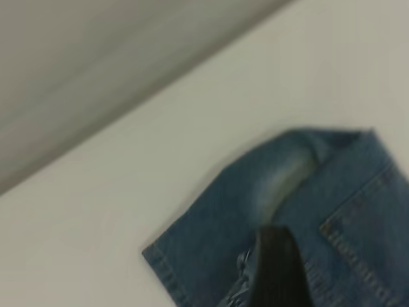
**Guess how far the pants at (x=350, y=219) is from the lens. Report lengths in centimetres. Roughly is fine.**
52 cm

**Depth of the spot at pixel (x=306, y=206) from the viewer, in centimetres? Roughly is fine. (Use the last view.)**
53 cm

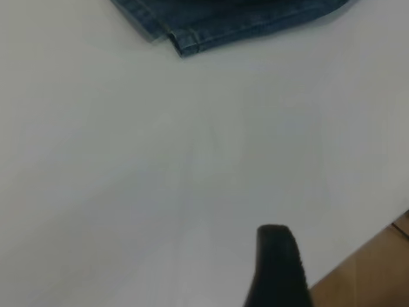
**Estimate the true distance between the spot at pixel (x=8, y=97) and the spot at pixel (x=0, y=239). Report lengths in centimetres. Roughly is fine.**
12 cm

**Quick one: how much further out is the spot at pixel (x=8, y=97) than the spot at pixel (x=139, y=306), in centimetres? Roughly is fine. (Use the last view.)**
7 cm

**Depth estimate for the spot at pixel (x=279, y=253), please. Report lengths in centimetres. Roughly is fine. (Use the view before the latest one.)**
11 cm

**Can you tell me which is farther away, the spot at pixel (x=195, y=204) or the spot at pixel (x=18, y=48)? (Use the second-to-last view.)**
the spot at pixel (x=195, y=204)

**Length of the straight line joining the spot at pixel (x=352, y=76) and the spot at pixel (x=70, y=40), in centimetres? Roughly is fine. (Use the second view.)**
26 cm

